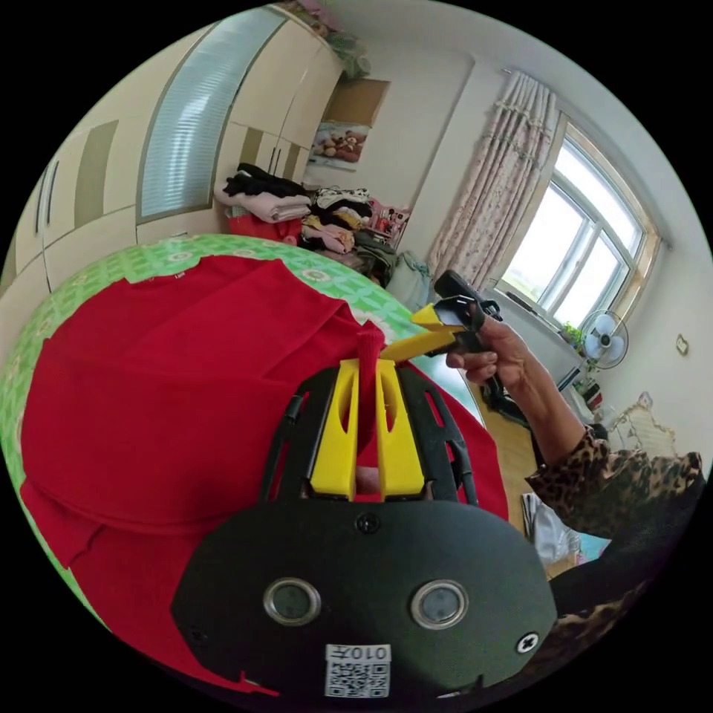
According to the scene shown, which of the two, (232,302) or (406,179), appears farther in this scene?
(406,179)

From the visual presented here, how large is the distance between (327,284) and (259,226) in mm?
977

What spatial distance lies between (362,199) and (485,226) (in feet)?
3.869

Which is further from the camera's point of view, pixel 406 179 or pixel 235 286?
pixel 406 179

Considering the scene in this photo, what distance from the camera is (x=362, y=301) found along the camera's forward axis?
0.581 metres

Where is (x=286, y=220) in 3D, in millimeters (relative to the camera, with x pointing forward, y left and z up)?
(1222, 514, 1020)

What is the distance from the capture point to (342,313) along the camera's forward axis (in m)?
0.430

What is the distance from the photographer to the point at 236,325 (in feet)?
1.095

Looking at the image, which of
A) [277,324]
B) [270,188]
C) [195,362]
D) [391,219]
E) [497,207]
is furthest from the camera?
[391,219]

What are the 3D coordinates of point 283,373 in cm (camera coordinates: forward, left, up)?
(30.2, 11.4, -1.5)

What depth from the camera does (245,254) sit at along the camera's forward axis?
0.597 m

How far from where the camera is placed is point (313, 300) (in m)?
0.433

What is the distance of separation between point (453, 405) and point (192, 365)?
0.428 meters

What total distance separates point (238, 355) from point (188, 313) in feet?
0.517

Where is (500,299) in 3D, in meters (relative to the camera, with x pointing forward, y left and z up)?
(2.065, -1.671, 0.761)

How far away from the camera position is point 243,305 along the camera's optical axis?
1.229ft

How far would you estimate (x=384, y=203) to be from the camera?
6.297 feet

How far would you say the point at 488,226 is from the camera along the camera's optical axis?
4.945ft

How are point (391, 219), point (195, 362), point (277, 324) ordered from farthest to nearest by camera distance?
point (391, 219)
point (277, 324)
point (195, 362)

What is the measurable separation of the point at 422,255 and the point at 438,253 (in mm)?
212

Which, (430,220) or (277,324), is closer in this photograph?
(277,324)

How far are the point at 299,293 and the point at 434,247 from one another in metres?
2.003

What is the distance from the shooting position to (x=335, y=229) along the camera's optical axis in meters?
1.630
